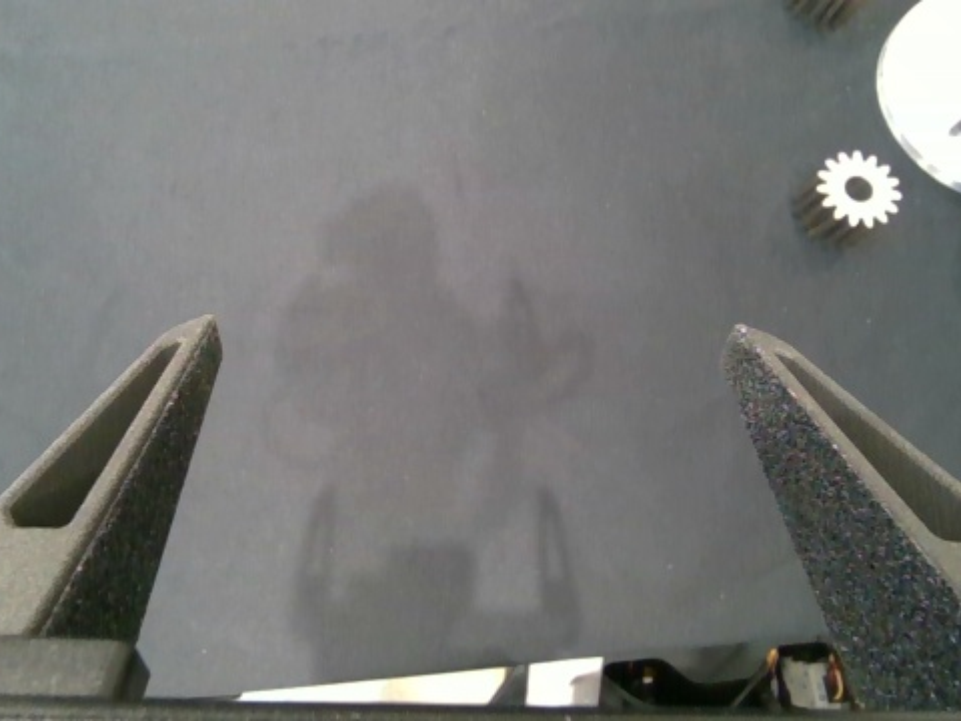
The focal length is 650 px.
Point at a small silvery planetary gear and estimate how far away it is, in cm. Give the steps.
Location: (847, 201)
Edge pixels: (819, 172), (873, 225)
Span in pixels = √((873 - 819)² + (225 - 172)²) = 76 px
Real span ≈ 3.8 cm
Depth = focal length × real span / span in pixels = 650 × 3.8 / 76 = 32.5 cm
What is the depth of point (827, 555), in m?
0.092
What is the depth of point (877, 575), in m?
0.082
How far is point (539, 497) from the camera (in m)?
0.320
